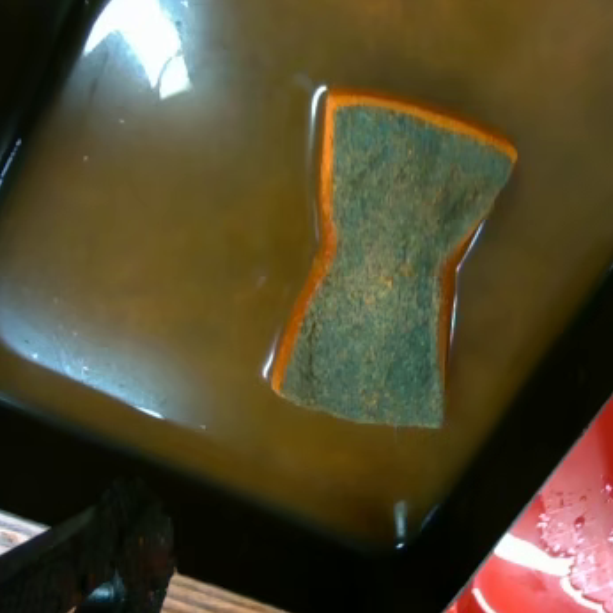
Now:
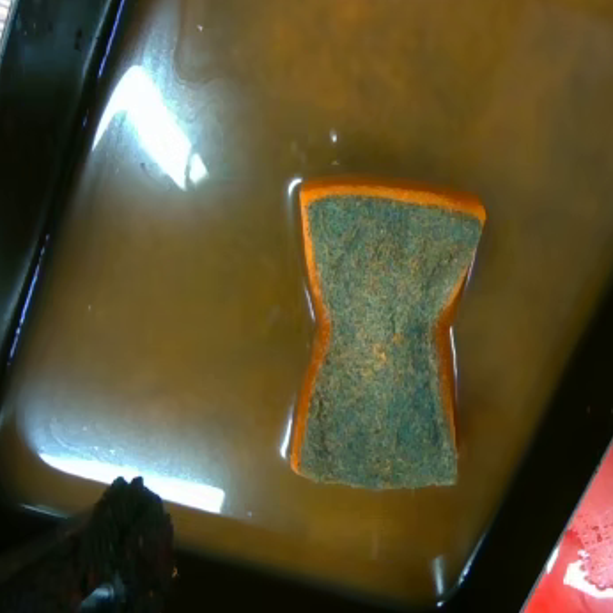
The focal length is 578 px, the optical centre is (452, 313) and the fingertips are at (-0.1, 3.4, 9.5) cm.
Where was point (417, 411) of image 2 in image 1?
[412, 348]
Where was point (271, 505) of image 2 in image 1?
[243, 423]
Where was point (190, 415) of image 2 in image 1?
[168, 319]
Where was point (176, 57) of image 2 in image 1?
out of view
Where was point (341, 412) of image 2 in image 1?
[334, 337]
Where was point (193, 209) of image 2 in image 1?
[205, 100]
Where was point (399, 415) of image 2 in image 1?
[394, 349]
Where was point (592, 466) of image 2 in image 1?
[578, 430]
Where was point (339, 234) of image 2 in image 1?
[365, 148]
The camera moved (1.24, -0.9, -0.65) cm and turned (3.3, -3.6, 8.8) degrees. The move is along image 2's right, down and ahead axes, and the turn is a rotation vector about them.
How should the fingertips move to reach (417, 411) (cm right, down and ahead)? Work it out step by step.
Match in image 1: (412, 348)
Lens distortion: small
Without the rotation = (412, 348) rotated by (-3.3, 3.6, -8.8) degrees = (457, 384)
Shift in x = 457 − 417 = 40 px
Pixels from centre = 457 − 452 = 5 px
Depth = (focal length × move right − pixels from centre × move ahead) / shift = (578 × 1.24 − 5 × (-0.65)) / 40 = (716.72 − (-3.25)) / 40 = 719.97 / 40 = 18.0 cm
Right of the camera = (x − centre x) × depth / focal length = (417 − 452) × 18.0 / 578 = -1.1 cm
Down from the camera = (y − centre y) × depth / focal length = (411 − 313) × 18.0 / 578 = 3.1 cm
Offset = (right, down, depth) − fingertips = (-1.1, 3.1, 18.0) − (-0.1, 3.4, 9.5) = (-1.0, -0.3, 8.5) cm
Between the fingers? no
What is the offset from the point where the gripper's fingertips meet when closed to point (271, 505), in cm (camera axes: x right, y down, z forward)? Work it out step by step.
Match in image 1: (243, 423)
Lens distortion: small
Without the rotation = (243, 423) rotated by (-3.3, 3.6, -8.8) degrees = (302, 483)
Shift in x = 302 − 271 = 31 px
Pixels from centre = 302 − 452 = -150 px
Depth = (focal length × move right − pixels from centre × move ahead) / shift = (578 × 1.24 − (-150) × (-0.65)) / 31 = (716.72 − 97.5) / 31 = 619.22 / 31 = 20.0 cm
Right of the camera = (x − centre x) × depth / focal length = (271 − 452) × 20.0 / 578 = -6.3 cm
Down from the camera = (y − centre y) × depth / focal length = (505 − 313) × 20.0 / 578 = 6.6 cm
Offset = (right, down, depth) − fingertips = (-6.3, 6.6, 20.0) − (-0.1, 3.4, 9.5) = (-6.2, 3.2, 10.5) cm
Between the fingers? no
